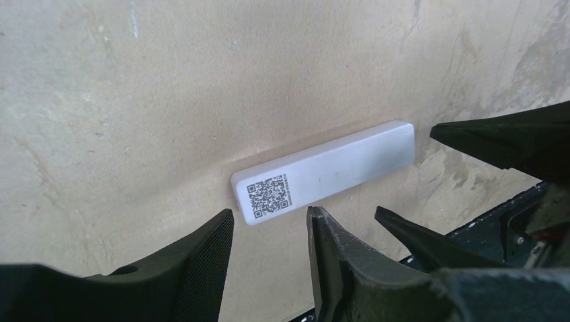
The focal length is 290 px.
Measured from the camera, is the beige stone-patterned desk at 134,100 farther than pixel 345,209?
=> No.
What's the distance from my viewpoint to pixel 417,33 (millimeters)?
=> I'd say 233 millimeters.
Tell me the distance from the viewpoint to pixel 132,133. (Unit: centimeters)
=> 17.6 centimeters, roughly.
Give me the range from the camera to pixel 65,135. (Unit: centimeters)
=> Depth: 16.4 centimeters.
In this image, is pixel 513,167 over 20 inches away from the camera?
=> No.
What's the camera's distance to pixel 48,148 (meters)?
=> Close to 0.162 meters.
